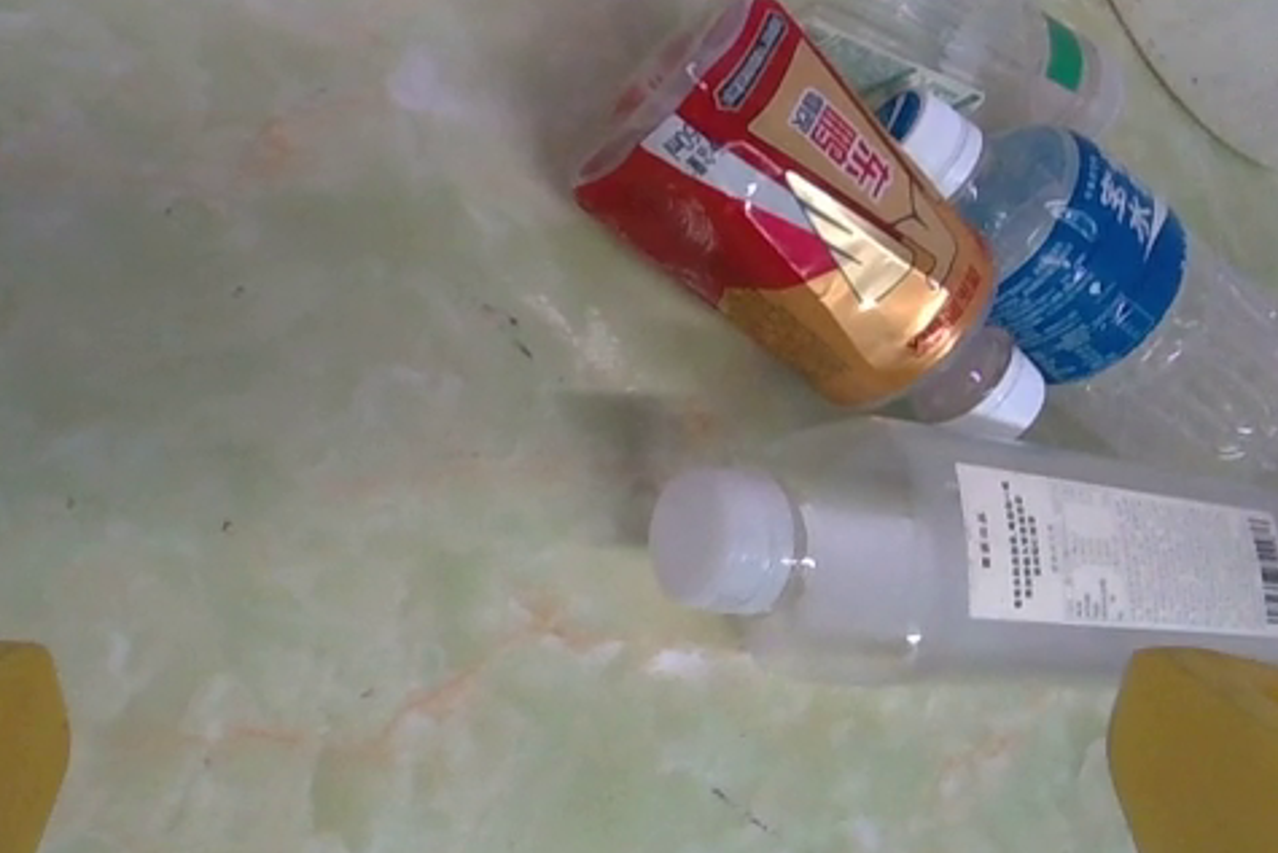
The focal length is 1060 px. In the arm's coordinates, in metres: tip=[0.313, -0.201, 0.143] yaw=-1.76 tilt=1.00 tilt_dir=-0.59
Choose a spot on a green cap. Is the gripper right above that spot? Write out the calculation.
Green cap: pixel (1064, 55)
Going straight down, the gripper lands at: (236, 671)
Offset right in the picture ≈ 0.218 m
Offset up in the picture ≈ 0.186 m
Picture right, in the arm's axes = (cos(yaw), sin(yaw)) = (cos(-1.76), sin(-1.76)) = (-0.188, -0.982)
Picture up, in the arm's axes = (-sin(yaw), cos(yaw)) = (0.982, -0.188)
Move = offset right × picture right + offset up × picture up = 0.218 × (-0.188, -0.982) + 0.186 × (0.982, -0.188) = (0.142, -0.249) m
New position = tip + move = (0.313, -0.201) + (0.142, -0.249) = (0.455, -0.450) m
Distance to move = √(0.142² + (-0.249)²) = 0.287 m
Lined up (within 0.02 m)? 0.287 ≥ 0.02, so no
